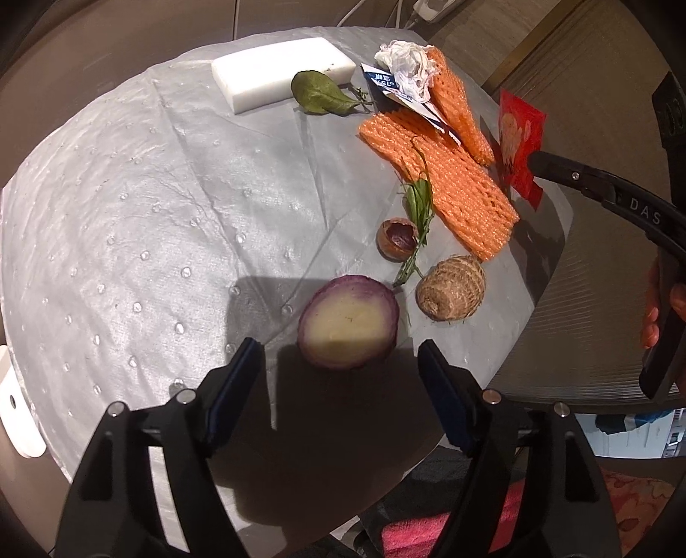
If I'm looking through this camera, how far away is the crumpled tissue at pixel [407, 65]?
(A) 0.756 metres (B) 1.629 metres (C) 0.351 metres (D) 0.163 metres
D
Depth-wise, the cut purple-skinned root at pixel [348, 329] or the packet at pixel [518, 128]: which comes first?
(A) the cut purple-skinned root (B) the packet
A
Where along the depth axis is the green stem at pixel [418, 214], counting from the camera?
(A) 0.238 metres (B) 0.143 metres (C) 0.052 metres (D) 0.086 metres
B
Tell me the distance from the camera to point [444, 397].
(A) 0.053 metres (B) 0.082 metres
B
distance from camera to the silver-covered table at pixel [128, 193]?
(A) 0.113 metres (B) 0.441 metres (C) 0.223 metres (D) 0.057 metres
A
